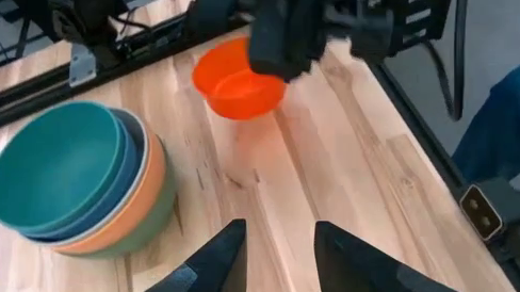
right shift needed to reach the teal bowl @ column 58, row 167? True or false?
false

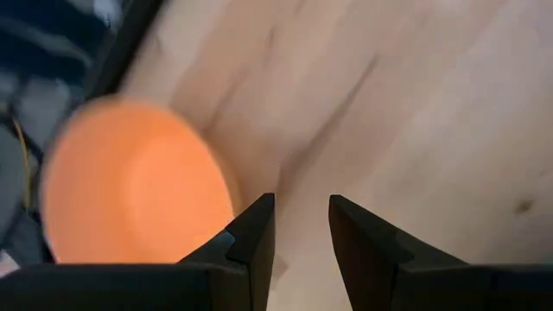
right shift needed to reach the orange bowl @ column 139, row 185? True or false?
false

